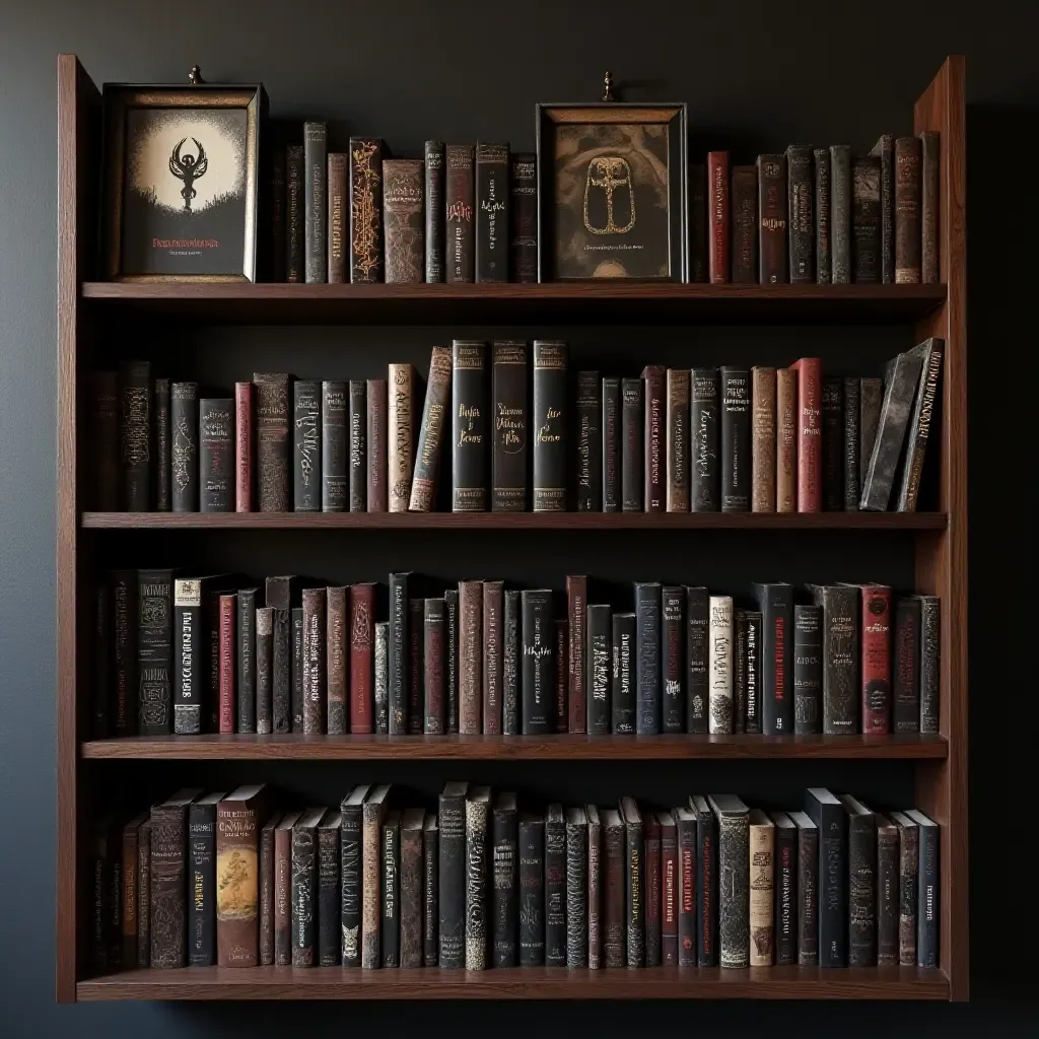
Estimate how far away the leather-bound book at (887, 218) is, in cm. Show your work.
Endpoints: (883, 135), (882, 283)
Real size: about 24.0 cm
Size in the image = sqrt((883 - 882)^2 + (283 - 135)^2) = 148 px
Focal length: about 990 px
Distance = focal length * real size / size in the image = 990 * 24.0 / 148 = 160.5 cm
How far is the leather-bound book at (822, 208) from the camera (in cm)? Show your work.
Endpoints: (822, 148), (824, 284)
Real size: about 22.2 cm
Size in the image = sqrt((824 - 822)^2 + (284 - 148)^2) = 136 px
Distance = focal length * real size / size in the image = 990 * 22.2 / 136 = 161.6 cm
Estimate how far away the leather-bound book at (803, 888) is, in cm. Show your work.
Endpoints: (802, 811), (812, 965)
Real size: about 25.2 cm
Size in the image = sqrt((812 - 802)^2 + (965 - 811)^2) = 154 px
Distance = focal length * real size / size in the image = 990 * 25.2 / 154 = 162.0 cm
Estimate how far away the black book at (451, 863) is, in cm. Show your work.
Endpoints: (453, 782), (450, 968)
Real size: about 30.4 cm
Size in the image = sqrt((453 - 450)^2 + (968 - 782)^2) = 186 px
Distance = focal length * real size / size in the image = 990 * 30.4 / 186 = 161.8 cm
